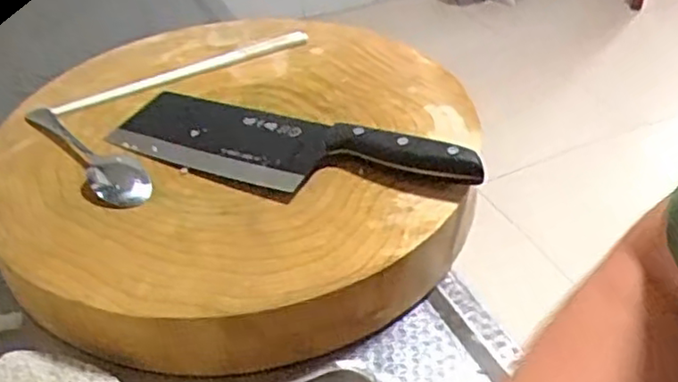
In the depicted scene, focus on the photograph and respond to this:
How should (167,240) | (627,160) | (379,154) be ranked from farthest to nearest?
(627,160) > (379,154) > (167,240)

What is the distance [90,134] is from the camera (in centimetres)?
54.0

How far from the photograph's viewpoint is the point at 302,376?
0.442 meters

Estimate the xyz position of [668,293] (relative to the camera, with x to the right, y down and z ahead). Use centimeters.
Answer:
(14.8, 4.6, 30.5)

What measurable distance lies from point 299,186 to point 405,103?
14.8 centimetres

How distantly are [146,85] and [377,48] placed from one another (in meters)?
0.221

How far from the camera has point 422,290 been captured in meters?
0.481

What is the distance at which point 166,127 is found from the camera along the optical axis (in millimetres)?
534

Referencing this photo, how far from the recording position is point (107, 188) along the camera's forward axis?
491mm

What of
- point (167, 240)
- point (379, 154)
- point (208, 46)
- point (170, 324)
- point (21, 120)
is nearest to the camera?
point (170, 324)

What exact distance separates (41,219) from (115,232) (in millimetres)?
55

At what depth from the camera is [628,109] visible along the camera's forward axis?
7.083 ft

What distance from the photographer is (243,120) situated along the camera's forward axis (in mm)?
537

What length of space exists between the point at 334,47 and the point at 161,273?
0.311 meters

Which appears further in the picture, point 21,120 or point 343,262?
point 21,120

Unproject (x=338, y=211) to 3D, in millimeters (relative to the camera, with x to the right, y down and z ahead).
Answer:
(0, 15, 476)

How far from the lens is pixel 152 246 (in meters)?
0.446

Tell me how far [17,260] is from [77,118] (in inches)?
5.71

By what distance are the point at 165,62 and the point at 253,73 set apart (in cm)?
8.1

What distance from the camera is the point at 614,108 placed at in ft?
7.051

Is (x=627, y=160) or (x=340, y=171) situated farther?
(x=627, y=160)

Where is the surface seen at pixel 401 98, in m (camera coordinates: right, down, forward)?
(0.054, -0.080, 0.589)

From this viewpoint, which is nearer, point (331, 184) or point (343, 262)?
point (343, 262)
